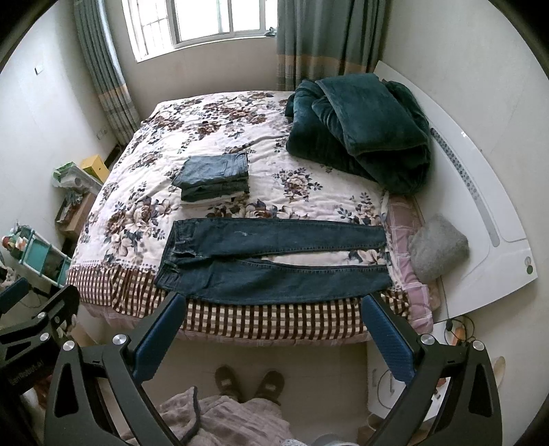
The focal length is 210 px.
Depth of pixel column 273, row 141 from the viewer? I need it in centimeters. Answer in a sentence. Pixel column 273, row 141 has a depth from the camera of 118.7 centimeters.
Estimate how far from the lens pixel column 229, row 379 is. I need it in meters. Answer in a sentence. Pixel column 229, row 379 appears at a camera distance of 1.011 meters.
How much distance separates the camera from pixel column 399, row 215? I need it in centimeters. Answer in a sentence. From where the picture was taken, pixel column 399, row 215 is about 102.6 centimeters away.
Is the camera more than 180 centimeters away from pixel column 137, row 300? No
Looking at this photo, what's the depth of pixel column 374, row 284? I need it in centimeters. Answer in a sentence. The z-distance from the camera to pixel column 374, row 284 is 80.6 centimeters.
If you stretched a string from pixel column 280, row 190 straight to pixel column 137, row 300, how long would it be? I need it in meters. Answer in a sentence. The real-world distance between pixel column 280, row 190 and pixel column 137, row 300 is approximately 0.836 meters.
